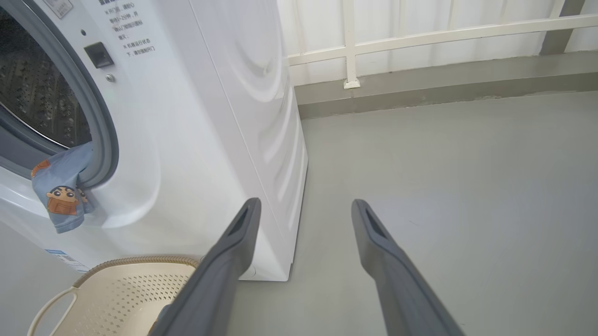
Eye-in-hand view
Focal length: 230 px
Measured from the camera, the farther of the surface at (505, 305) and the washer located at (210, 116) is the surface at (505, 305).
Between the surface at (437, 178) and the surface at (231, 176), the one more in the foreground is the surface at (231, 176).
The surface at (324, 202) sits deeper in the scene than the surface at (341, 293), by 16.9 cm.
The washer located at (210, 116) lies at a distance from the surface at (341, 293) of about 35.3 cm.
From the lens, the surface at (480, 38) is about 80.2 cm away.
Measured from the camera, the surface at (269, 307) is 40.4 cm away.
